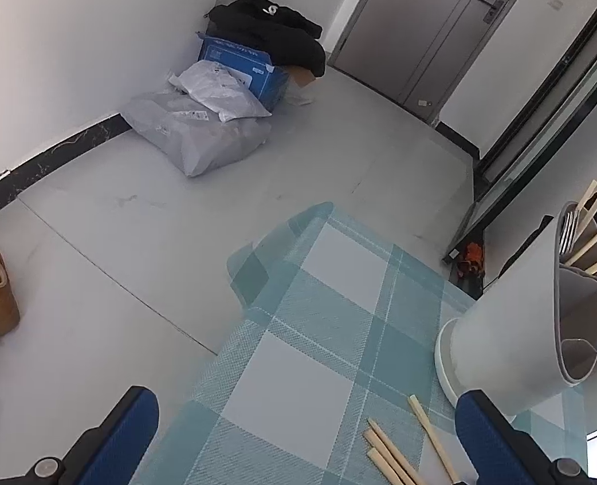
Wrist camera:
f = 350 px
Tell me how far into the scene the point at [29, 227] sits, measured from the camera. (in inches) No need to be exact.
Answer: 26 inches.
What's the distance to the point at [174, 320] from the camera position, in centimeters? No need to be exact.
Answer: 66 centimeters.
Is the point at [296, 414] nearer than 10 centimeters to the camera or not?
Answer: No.
